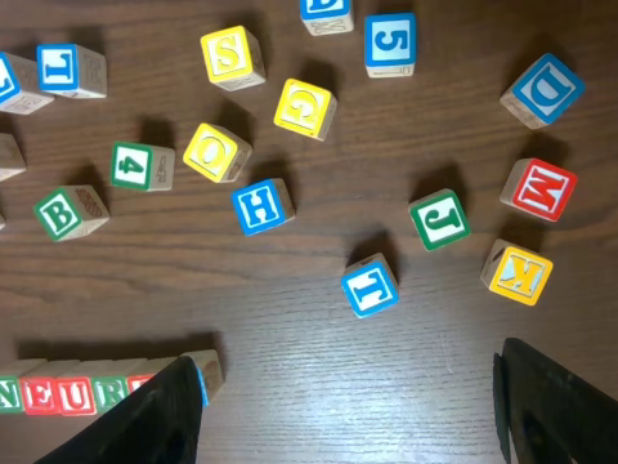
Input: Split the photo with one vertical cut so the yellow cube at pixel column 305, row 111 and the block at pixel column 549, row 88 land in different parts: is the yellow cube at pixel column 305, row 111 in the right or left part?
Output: Left
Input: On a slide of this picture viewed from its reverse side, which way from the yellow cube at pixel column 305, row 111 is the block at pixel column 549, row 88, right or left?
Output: Left
